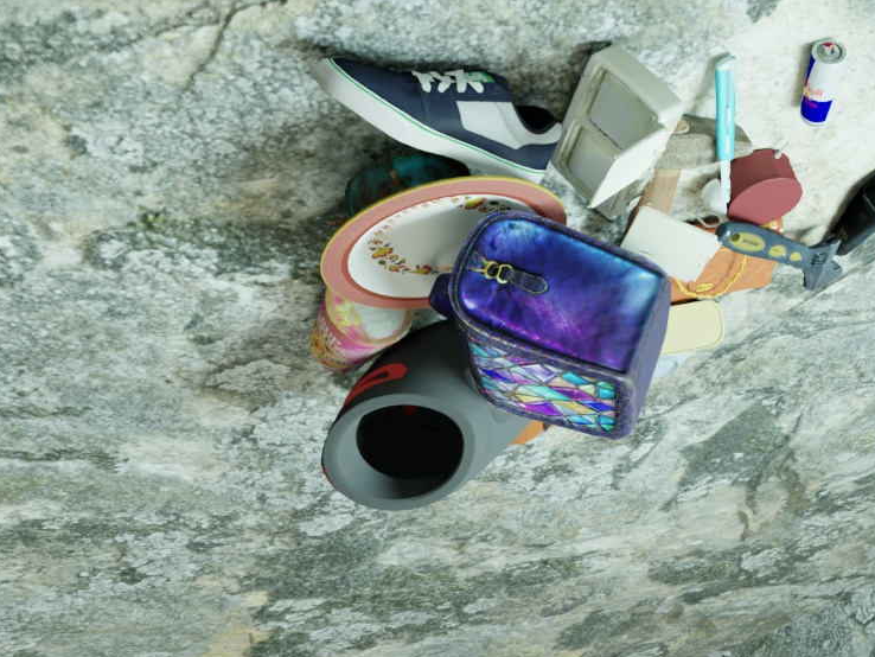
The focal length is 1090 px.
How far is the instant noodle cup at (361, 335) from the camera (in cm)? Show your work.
Edge pixels: (320, 306), (409, 329)
True span parallel to the image plane ≈ 9.9 cm
Apparent span = √((409 − 320)² + (329 − 306)²) = 92 px
Distance from the camera = focal length × true span ÷ apparent span = 1090 × 9.9 ÷ 92 = 117.3 cm
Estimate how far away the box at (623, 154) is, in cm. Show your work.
Edge pixels: (577, 86), (719, 247)
True span parallel to the image plane ≈ 18.7 cm
Apparent span = √((719 − 577)² + (247 − 86)²) = 215 px
Distance from the camera = focal length × true span ÷ apparent span = 1090 × 18.7 ÷ 215 = 94.8 cm
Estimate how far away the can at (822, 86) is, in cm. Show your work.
Edge pixels: (830, 39), (814, 124)
True span parallel to the image plane ≈ 8.5 cm
Apparent span = √((830 − 814)² + (124 − 39)²) = 86 px
Distance from the camera = focal length × true span ÷ apparent span = 1090 × 8.5 ÷ 86 = 107.7 cm
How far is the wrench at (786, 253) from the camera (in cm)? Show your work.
Edge pixels: (723, 245), (841, 268)
True span parallel to the image plane ≈ 13.7 cm
Apparent span = √((841 − 723)² + (268 − 245)²) = 120 px
Distance from the camera = focal length × true span ÷ apparent span = 1090 × 13.7 ÷ 120 = 124.4 cm
